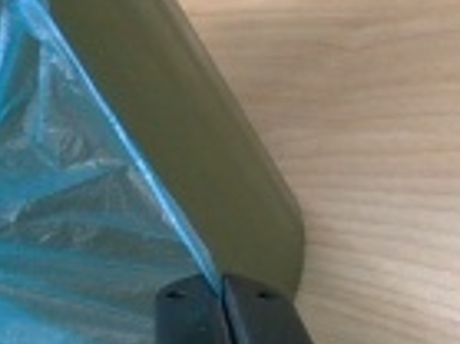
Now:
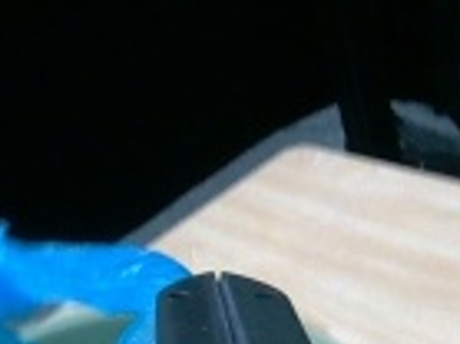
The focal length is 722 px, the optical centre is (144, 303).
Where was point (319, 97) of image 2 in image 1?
out of view
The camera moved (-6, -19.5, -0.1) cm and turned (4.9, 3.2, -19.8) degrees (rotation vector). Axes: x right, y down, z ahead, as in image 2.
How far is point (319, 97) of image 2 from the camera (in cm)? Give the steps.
Match in image 1: out of view, so can't triangulate
Depth: about 165.9 cm
